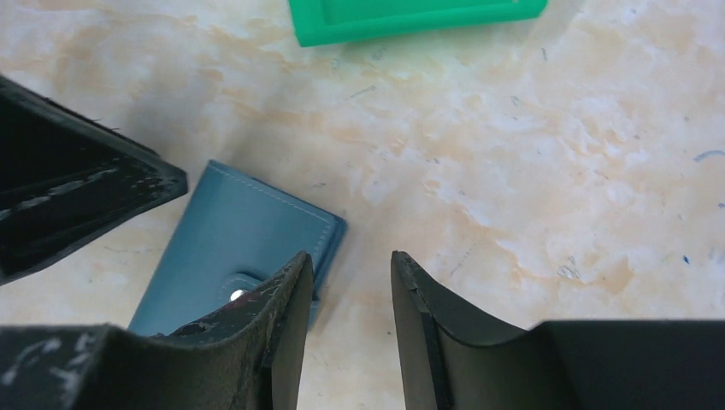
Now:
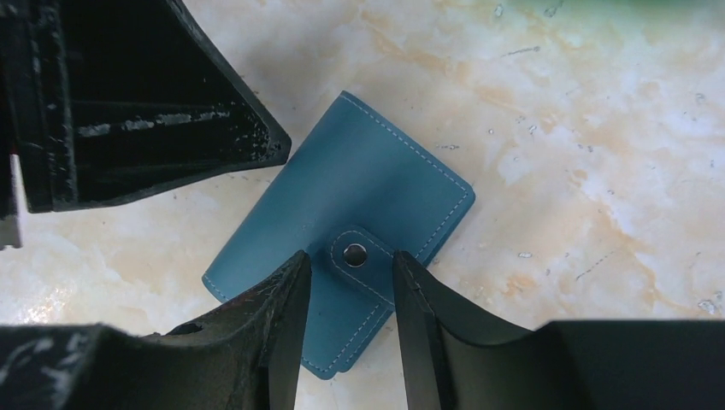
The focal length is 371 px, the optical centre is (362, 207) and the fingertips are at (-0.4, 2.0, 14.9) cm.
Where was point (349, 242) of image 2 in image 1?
[233, 289]
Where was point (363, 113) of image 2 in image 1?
[230, 178]
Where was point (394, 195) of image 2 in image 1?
[269, 240]
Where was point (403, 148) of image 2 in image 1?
[270, 199]
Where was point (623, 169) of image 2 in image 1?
[467, 172]
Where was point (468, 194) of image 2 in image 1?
[330, 224]
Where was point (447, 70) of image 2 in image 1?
[303, 121]
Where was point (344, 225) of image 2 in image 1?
[229, 275]
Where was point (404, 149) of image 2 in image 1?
[271, 200]
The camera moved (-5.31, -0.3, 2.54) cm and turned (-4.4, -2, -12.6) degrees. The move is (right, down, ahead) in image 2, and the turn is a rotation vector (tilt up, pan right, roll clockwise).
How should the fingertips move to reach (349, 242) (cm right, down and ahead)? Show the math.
In image 1: (233, 289)
Lens distortion: small
Without the rotation = (233, 289) rotated by (4.4, 2, 12.6) degrees = (237, 231)
Shift in x = 237 - 349 = -112 px
Pixels from centre = 237 - 362 = -125 px
Depth = (focal length · move right - pixels from centre · move ahead) / shift = (371 · (-5.31) - (-125) · 2.54) / (-112) = (-1970.01 - (-317.5)) / (-112) = -1652.51 / (-112) = 14.8 cm
Right of the camera = (x - centre x) · depth / focal length = (349 - 362) · 14.8 / 371 = -0.5 cm
Down from the camera = (y - centre y) · depth / focal length = (242 - 207) · 14.8 / 371 = 1.4 cm
From the fingertips = (right, down, depth) - fingertips = (-0.5, 1.4, 14.8) - (-0.4, 2.0, 14.9) = (-0.1, -0.6, -0.1) cm
Between the fingers? yes
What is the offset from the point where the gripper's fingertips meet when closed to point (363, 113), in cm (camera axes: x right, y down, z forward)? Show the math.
In image 1: (230, 178)
Lens distortion: small
Without the rotation = (230, 178) rotated by (4.4, 2, 12.6) degrees = (255, 123)
Shift in x = 255 - 363 = -108 px
Pixels from centre = 255 - 362 = -107 px
Depth = (focal length · move right - pixels from centre · move ahead) / shift = (371 · (-5.31) - (-107) · 2.54) / (-108) = (-1970.01 - (-271.78)) / (-108) = -1698.23 / (-108) = 15.7 cm
Right of the camera = (x - centre x) · depth / focal length = (363 - 362) · 15.7 / 371 = 0.0 cm
Down from the camera = (y - centre y) · depth / focal length = (113 - 207) · 15.7 / 371 = -4.0 cm
From the fingertips = (right, down, depth) - fingertips = (0.0, -4.0, 15.7) - (-0.4, 2.0, 14.9) = (0.4, -6.0, 0.8) cm
Between the fingers? no
